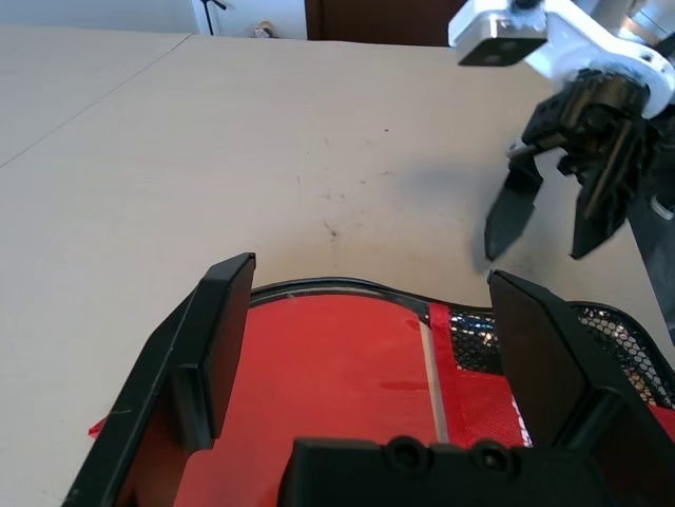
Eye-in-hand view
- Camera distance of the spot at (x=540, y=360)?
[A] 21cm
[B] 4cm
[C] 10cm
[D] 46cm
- C
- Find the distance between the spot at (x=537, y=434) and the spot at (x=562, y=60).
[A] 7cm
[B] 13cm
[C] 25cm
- C
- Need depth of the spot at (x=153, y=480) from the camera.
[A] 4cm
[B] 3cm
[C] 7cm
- C
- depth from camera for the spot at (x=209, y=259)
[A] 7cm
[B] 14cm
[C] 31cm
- C
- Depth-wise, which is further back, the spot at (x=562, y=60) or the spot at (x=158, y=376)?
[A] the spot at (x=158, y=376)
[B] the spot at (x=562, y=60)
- B
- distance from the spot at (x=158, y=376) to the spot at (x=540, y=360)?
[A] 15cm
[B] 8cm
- B
